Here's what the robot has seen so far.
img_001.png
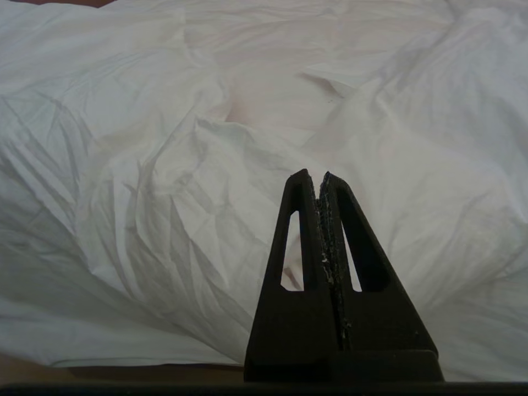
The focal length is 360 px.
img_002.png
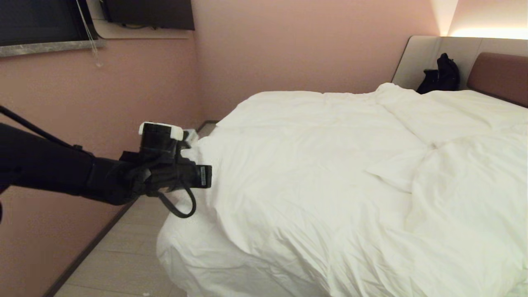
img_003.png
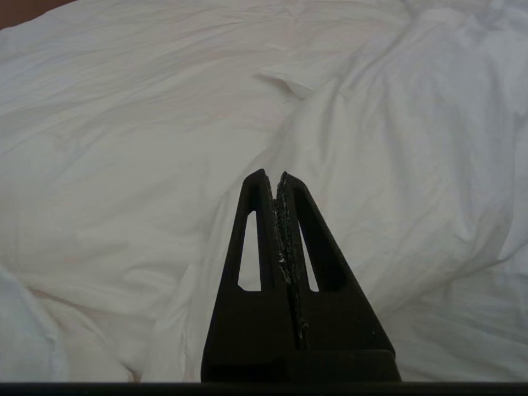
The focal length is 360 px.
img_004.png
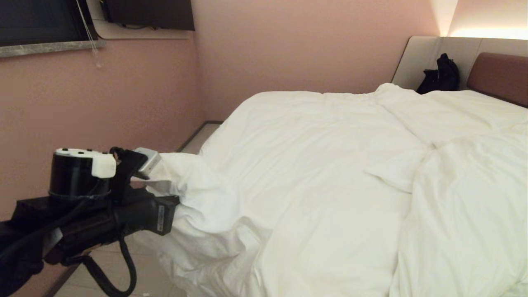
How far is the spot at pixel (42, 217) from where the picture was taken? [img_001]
Approx. 16.8 in.
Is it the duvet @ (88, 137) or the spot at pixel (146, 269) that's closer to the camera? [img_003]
The spot at pixel (146, 269).
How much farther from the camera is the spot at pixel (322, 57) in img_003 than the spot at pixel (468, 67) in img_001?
10.8 in.
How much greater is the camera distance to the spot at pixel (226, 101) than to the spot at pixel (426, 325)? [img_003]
Approx. 3.8 in.
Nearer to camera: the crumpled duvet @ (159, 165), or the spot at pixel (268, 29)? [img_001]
The crumpled duvet @ (159, 165).
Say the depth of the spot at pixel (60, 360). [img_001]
Approx. 22.6 in.
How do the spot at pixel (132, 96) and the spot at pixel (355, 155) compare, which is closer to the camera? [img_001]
The spot at pixel (355, 155).
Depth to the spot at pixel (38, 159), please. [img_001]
Approx. 15.8 in.
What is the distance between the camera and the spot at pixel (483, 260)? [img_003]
Approx. 14.7 in.
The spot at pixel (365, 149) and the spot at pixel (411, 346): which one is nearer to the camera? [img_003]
The spot at pixel (365, 149).
